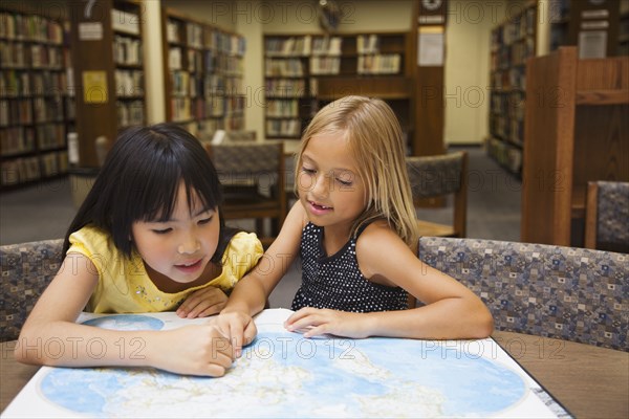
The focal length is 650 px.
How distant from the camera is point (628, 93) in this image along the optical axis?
2500 millimetres

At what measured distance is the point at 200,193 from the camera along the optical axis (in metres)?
1.05

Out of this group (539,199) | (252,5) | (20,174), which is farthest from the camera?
(252,5)

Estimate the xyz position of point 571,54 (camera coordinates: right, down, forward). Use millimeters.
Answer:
(966, -580, 2455)

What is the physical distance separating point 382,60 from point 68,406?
35.4 feet

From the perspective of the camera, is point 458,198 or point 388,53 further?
point 388,53

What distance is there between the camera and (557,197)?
2520 mm

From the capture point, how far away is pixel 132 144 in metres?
1.09

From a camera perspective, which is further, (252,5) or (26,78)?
(252,5)

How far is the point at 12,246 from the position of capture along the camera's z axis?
49.5 inches

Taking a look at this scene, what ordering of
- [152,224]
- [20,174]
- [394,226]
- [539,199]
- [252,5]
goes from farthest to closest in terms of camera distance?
[252,5] > [20,174] > [539,199] > [394,226] > [152,224]

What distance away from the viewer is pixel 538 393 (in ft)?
2.58

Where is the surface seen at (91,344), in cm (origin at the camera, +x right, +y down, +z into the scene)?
(-30, 18, 89)

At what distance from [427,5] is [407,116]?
193 cm

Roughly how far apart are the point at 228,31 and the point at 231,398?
9122 millimetres

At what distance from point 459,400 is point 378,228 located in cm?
50

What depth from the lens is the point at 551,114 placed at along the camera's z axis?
2574 millimetres

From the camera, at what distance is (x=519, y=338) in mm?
1006

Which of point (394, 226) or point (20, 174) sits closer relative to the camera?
point (394, 226)

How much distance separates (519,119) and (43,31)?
236 inches

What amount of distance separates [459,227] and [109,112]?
10.7ft

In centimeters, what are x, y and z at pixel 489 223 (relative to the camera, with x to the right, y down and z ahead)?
(140, 11, 525)

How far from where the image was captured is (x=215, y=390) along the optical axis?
0.79 metres
